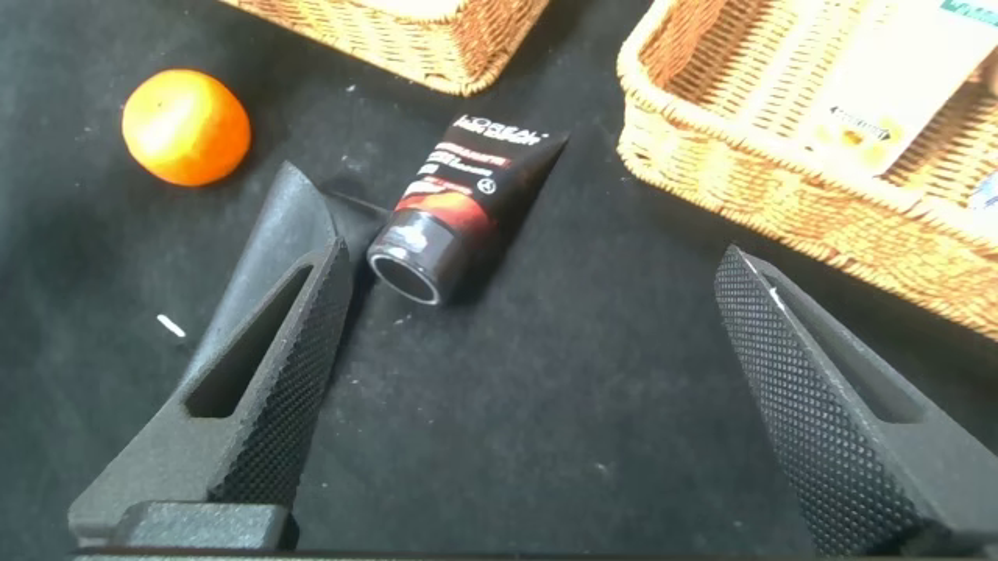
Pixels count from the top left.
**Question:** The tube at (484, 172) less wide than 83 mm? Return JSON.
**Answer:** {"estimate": true}

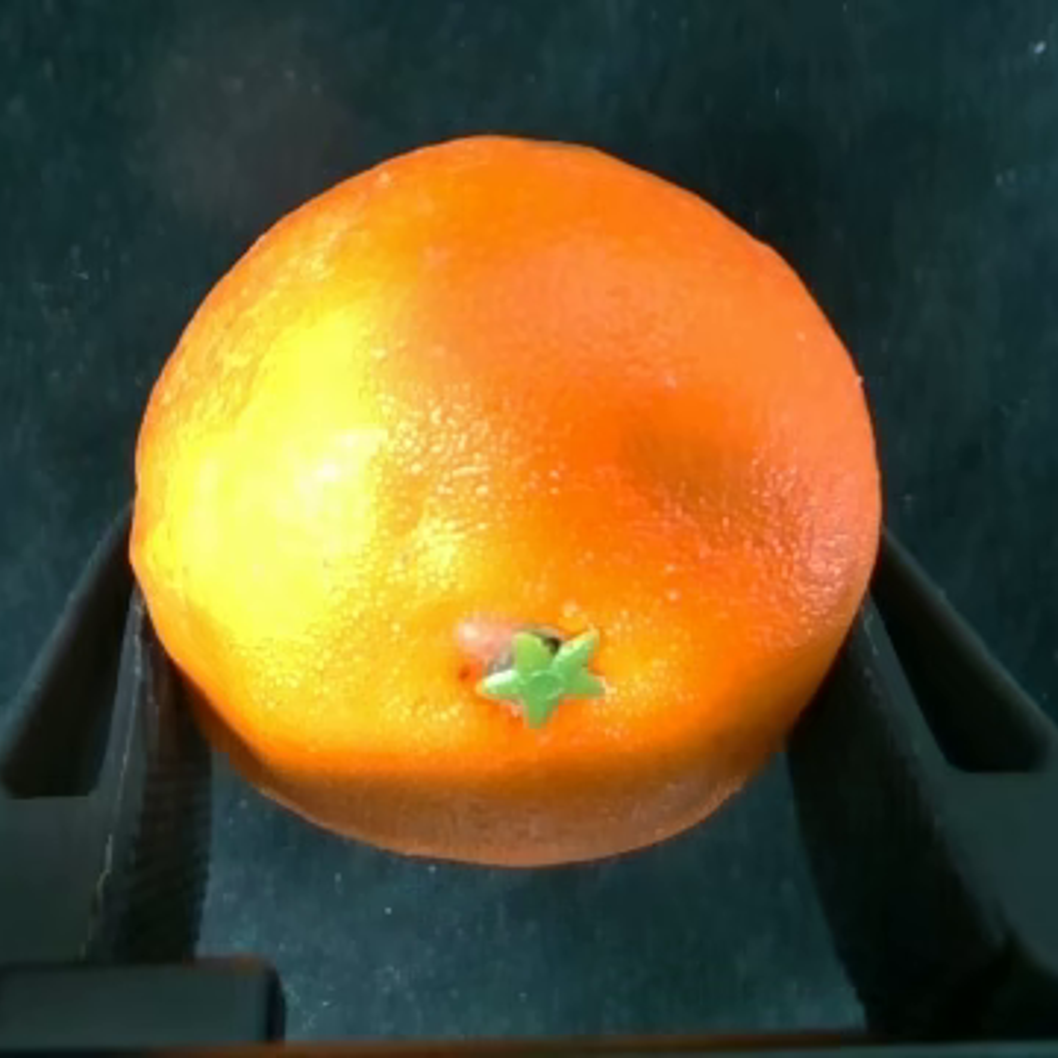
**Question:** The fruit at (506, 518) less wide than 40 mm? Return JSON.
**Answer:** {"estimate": false}

